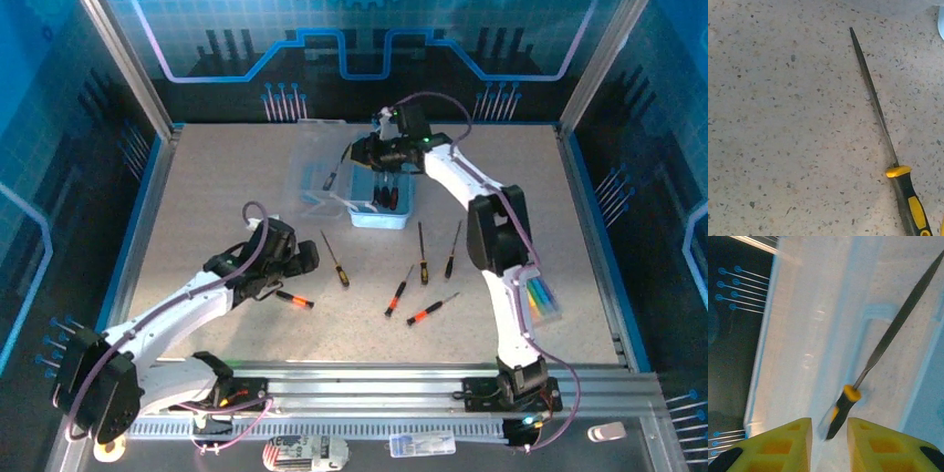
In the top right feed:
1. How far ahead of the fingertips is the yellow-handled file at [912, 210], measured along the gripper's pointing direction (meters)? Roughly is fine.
The yellow-handled file at [912, 210]: 0.08 meters.
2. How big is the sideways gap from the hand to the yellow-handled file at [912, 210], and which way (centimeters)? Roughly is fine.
8 centimeters right or so.
